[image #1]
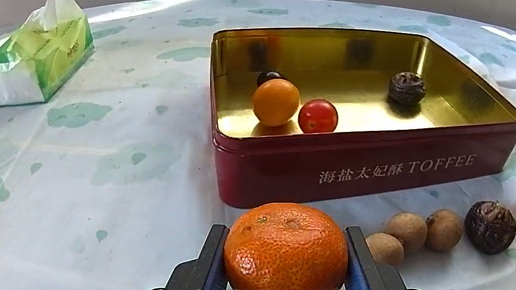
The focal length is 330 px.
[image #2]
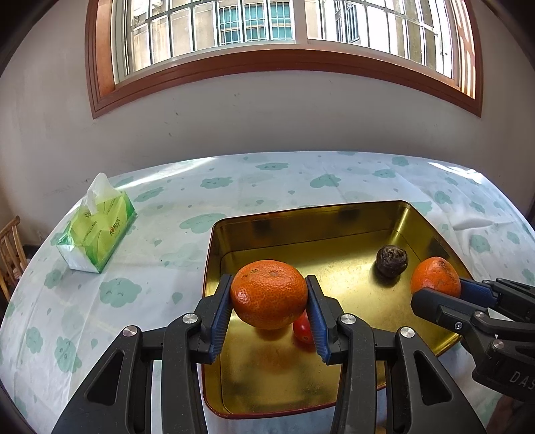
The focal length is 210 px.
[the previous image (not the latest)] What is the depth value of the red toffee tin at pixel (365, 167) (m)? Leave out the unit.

0.197

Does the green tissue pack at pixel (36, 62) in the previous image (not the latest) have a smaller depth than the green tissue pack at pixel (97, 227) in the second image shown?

no

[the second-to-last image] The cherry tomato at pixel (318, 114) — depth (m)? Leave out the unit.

0.243

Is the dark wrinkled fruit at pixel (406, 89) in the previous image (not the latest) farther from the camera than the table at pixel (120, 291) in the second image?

yes

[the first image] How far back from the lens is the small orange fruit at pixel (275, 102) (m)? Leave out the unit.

0.249

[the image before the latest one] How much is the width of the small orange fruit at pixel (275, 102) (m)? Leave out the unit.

0.035

